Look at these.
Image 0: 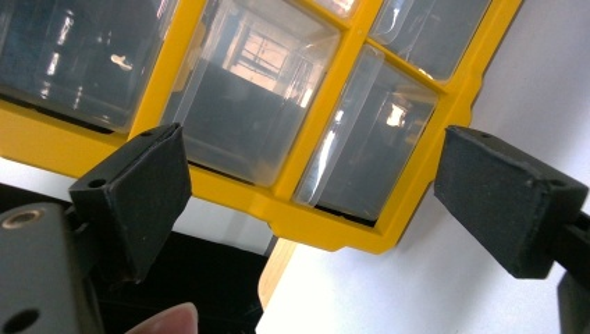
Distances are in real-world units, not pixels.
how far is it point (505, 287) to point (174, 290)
Best guess: 121.3cm.
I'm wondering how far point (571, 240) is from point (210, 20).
It's about 17.7cm.
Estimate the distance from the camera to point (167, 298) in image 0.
The depth is 113.8cm.
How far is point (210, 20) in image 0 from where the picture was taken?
Looks like 16.8cm.
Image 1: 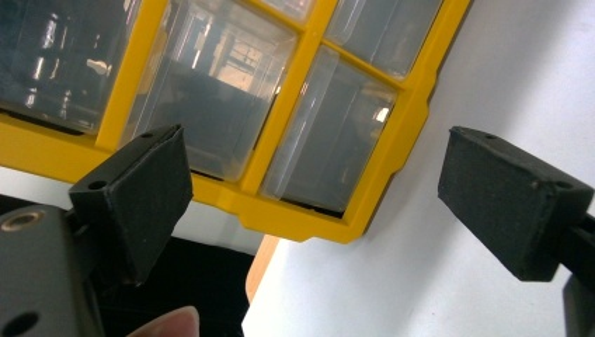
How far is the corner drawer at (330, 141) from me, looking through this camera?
Roughly 23.6cm from the viewpoint.
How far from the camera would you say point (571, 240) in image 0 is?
Roughly 6.3cm from the viewpoint.
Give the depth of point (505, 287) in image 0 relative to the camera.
17.3cm, roughly.
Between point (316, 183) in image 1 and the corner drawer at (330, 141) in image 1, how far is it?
It's about 3.5cm.
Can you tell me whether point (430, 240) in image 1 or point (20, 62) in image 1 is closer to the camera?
Looks like point (20, 62) in image 1.
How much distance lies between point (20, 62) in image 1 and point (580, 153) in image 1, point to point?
Looks like 29.8cm.
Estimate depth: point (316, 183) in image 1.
Looks like 24.2cm.
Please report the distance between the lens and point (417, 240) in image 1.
The camera is 22.0cm from point (417, 240) in image 1.
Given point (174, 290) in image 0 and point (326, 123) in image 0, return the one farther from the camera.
It's point (174, 290) in image 0.
